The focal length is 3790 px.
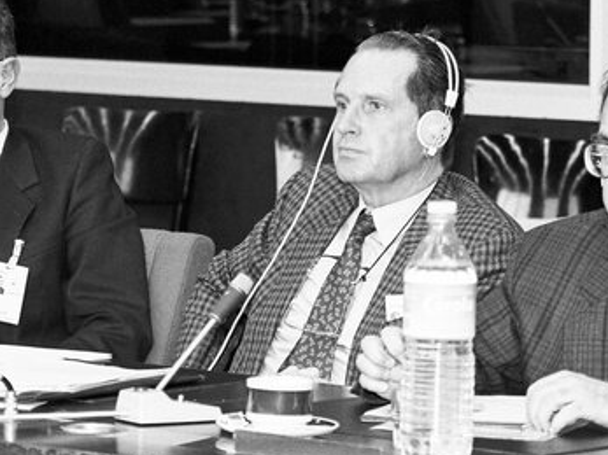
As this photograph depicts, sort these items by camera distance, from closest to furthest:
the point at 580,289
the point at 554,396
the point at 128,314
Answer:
1. the point at 554,396
2. the point at 580,289
3. the point at 128,314

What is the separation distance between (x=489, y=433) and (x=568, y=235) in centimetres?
90

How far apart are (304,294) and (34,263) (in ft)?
1.52

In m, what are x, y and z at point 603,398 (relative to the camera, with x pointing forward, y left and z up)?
(4.43, -0.35, -0.20)

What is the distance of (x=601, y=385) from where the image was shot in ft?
14.6

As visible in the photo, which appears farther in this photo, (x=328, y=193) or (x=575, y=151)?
(x=575, y=151)

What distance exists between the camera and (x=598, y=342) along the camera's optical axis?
5038 mm

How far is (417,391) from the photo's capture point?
4.08m

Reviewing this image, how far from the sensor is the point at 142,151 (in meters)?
9.86

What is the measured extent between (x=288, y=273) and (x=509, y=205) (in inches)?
114

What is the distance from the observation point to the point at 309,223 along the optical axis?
244 inches

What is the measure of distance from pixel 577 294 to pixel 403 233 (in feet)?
2.68

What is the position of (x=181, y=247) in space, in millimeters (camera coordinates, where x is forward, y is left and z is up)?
(6339, 205, -34)

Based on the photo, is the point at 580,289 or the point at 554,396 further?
the point at 580,289

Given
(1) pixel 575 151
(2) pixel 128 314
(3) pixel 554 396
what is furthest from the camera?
(1) pixel 575 151

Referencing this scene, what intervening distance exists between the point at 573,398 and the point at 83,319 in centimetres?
191

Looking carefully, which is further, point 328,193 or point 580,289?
point 328,193

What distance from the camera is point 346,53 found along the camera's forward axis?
10053 mm

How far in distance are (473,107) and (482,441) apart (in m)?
5.50

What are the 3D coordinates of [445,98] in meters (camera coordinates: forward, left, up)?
(6.11, -0.23, 0.21)

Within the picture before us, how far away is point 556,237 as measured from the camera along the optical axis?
17.4 ft

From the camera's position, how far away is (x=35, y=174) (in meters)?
6.35

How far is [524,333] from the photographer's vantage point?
17.1ft
